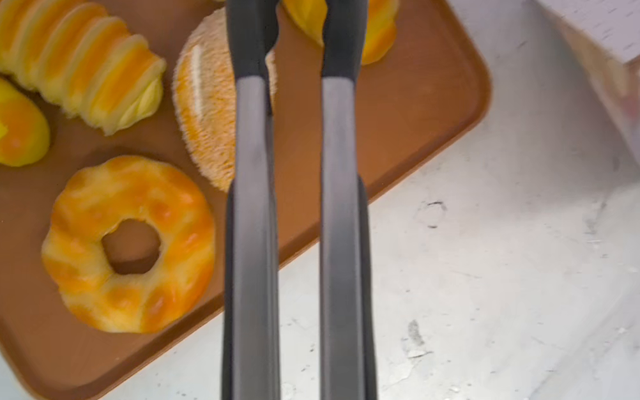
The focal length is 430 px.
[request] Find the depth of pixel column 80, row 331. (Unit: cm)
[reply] 27.3 centimetres.
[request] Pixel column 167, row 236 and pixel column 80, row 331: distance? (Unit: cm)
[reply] 8.4 centimetres.
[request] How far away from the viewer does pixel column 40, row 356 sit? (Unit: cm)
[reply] 26.7 centimetres.
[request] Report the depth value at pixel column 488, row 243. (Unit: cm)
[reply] 33.7 centimetres.
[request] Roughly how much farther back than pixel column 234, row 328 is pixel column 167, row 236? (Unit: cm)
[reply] 19.3 centimetres.
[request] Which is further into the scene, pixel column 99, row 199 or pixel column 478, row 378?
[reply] Pixel column 478, row 378.
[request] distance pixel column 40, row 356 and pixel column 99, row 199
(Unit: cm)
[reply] 10.5 centimetres.
